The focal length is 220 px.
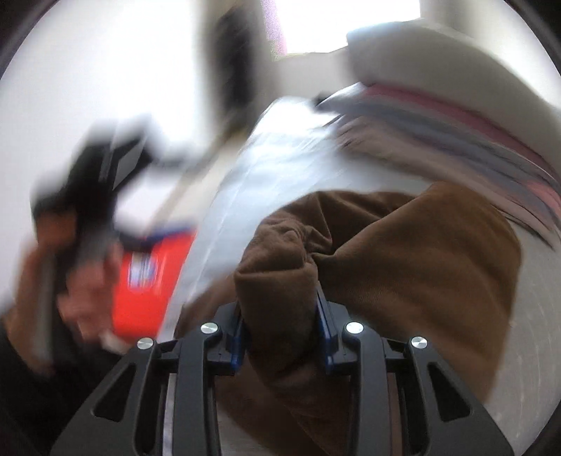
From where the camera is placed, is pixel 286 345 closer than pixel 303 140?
Yes

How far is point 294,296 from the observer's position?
94 mm

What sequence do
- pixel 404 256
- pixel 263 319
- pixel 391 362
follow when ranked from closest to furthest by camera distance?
pixel 391 362 < pixel 263 319 < pixel 404 256

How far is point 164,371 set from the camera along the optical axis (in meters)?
0.07

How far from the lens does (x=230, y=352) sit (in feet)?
0.25

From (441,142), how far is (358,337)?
58.1cm

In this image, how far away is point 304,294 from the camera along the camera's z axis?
9.7 centimetres

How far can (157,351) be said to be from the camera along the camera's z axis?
7.0 cm

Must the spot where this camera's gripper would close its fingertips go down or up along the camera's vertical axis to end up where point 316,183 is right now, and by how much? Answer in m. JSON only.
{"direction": "up", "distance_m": 0.140}

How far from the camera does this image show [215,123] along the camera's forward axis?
163.3 centimetres

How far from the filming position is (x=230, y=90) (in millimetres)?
1655

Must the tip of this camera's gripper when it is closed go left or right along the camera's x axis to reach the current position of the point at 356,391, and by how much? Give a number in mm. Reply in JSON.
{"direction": "right", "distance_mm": 23}

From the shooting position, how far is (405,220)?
164mm

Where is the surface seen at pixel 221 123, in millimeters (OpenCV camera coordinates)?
(-556, -985, 1710)

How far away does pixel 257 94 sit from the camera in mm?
1749

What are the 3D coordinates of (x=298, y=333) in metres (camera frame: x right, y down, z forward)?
(0.007, 0.048, 0.095)

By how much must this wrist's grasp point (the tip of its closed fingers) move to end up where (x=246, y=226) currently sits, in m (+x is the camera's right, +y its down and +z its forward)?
(-0.061, -0.048, 0.227)

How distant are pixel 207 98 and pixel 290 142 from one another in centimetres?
128.9

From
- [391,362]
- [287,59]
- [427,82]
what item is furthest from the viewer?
[287,59]

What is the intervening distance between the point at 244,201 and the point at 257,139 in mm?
361

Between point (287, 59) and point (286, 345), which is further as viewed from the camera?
point (287, 59)

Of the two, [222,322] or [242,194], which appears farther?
[242,194]

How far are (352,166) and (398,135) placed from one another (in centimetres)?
16.7

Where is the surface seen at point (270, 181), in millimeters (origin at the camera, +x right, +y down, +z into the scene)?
(-26, -112, 458)

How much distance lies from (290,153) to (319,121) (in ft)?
1.06

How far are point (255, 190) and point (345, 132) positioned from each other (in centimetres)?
37.1

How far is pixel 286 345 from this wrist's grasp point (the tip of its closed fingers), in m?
0.04
